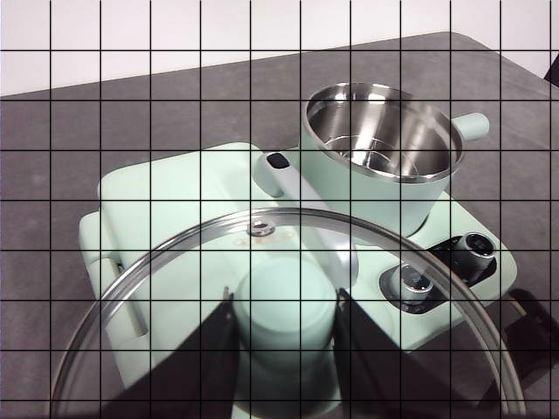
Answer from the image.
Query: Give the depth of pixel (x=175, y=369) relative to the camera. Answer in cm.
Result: It's 8.0 cm away.
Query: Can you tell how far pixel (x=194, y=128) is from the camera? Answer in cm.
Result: It's 57.0 cm away.
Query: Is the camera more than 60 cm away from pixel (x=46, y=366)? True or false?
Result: false
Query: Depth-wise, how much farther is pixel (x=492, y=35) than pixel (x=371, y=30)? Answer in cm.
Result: 22.9 cm, approximately.
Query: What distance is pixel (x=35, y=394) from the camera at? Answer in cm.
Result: Pixel (x=35, y=394) sits about 31.0 cm away.
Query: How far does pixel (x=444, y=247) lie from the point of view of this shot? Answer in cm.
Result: 39.6 cm from the camera.
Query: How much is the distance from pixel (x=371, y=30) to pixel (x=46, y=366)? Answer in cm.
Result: Straight line: 81.7 cm.
